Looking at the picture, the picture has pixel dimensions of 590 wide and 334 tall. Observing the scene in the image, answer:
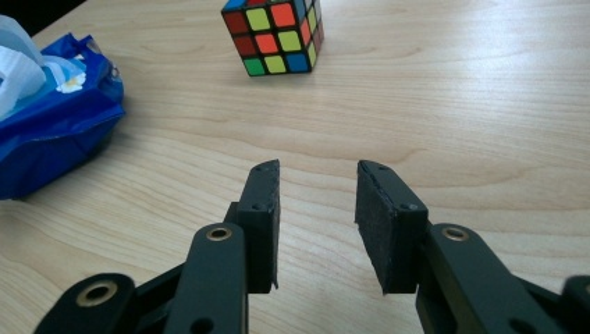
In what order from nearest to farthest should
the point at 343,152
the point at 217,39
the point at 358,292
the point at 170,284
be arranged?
the point at 170,284, the point at 358,292, the point at 343,152, the point at 217,39

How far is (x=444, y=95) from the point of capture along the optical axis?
0.188m

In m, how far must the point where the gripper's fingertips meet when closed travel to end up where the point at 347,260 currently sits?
0.049

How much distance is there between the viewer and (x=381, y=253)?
3.17 inches

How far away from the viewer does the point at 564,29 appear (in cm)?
19.7

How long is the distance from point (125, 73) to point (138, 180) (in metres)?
0.170

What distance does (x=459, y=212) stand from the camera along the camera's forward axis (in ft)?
0.463

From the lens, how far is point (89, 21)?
18.21 inches

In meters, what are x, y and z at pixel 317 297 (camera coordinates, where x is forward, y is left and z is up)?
(0.133, -0.011, -0.058)

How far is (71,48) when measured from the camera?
0.823 ft

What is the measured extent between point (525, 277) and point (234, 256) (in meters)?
0.121

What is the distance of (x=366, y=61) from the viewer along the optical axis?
0.229 metres

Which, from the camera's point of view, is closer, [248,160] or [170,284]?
[170,284]

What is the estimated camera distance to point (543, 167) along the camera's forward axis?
0.473 feet

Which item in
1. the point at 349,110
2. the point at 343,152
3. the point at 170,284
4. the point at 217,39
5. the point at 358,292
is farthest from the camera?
the point at 217,39

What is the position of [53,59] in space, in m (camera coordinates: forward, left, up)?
(0.236, 0.189, 0.085)

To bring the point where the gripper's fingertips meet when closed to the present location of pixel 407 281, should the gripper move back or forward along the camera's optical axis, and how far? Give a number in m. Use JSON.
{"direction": "back", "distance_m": 0.034}

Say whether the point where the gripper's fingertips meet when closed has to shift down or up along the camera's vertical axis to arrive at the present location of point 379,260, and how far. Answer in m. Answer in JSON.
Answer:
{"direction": "down", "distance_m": 0.019}

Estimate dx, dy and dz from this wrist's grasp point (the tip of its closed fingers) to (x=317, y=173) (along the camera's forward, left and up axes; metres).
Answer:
(0.063, -0.005, 0.003)

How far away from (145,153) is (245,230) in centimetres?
18.4

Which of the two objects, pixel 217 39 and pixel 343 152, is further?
pixel 217 39

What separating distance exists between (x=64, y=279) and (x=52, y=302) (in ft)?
0.042

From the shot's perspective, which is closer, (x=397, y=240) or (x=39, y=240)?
(x=397, y=240)

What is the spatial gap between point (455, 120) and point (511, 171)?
0.042 meters

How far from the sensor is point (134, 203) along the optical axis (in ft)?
0.646

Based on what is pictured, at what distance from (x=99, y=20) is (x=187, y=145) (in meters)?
0.380

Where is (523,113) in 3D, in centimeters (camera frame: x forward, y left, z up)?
(16.5, -12.7, 2.9)
